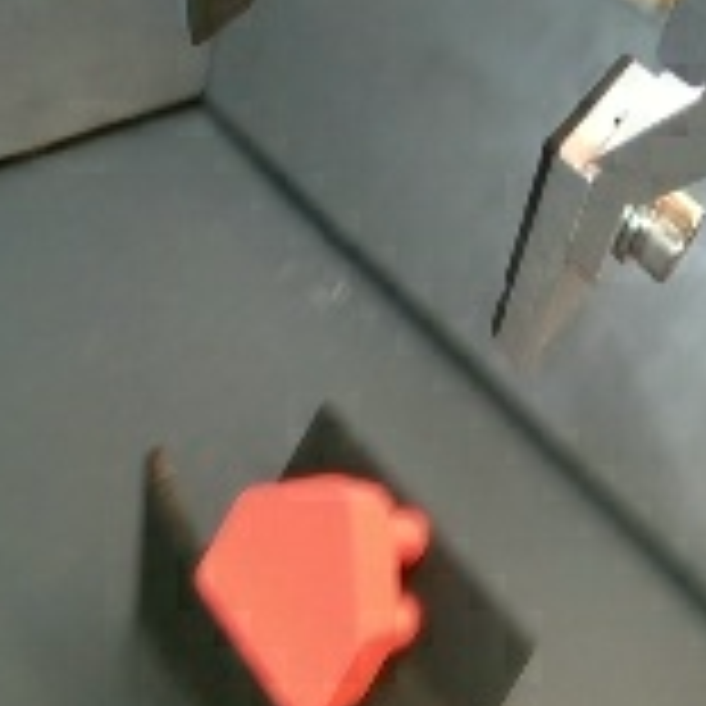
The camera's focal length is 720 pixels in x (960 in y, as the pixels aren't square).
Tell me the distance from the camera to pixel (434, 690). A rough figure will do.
approximately 301mm
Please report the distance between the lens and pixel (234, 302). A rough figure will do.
approximately 420mm
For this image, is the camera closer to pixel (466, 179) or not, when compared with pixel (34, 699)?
no
